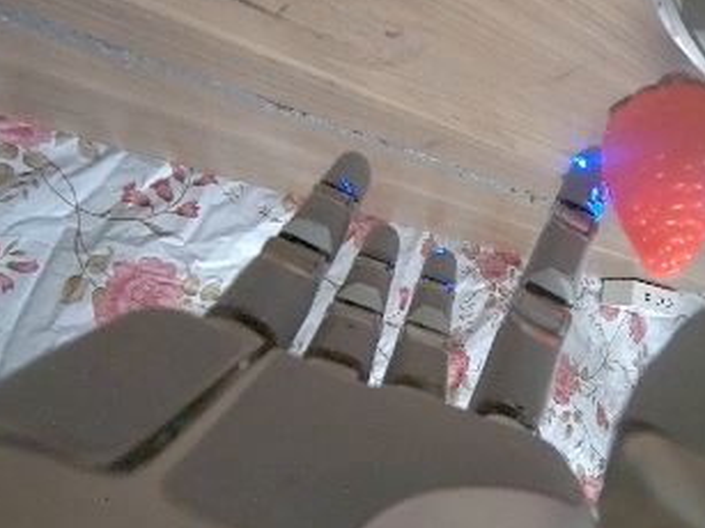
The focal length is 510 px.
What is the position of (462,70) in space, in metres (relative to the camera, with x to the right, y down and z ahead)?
(0.064, -0.102, 0.286)

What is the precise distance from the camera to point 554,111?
0.308 m

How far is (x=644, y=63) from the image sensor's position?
236mm

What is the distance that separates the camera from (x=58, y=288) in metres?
0.594

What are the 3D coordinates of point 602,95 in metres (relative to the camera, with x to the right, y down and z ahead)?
(0.146, -0.091, 0.275)

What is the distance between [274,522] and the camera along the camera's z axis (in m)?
0.056

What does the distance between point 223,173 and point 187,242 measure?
0.082m

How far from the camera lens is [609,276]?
2.717 ft

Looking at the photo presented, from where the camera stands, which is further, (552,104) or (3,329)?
(3,329)

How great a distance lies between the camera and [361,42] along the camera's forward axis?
287 millimetres

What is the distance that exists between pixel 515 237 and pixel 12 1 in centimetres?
52.8

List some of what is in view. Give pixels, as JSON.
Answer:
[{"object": "strawberry-topped red pen", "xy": [667, 180]}]

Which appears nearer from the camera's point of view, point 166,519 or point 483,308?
point 166,519

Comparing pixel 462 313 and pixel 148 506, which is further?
pixel 462 313

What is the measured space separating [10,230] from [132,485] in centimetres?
60.6

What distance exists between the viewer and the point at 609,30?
221 millimetres

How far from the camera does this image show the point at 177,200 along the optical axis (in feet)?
2.075

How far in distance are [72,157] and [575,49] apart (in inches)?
20.88
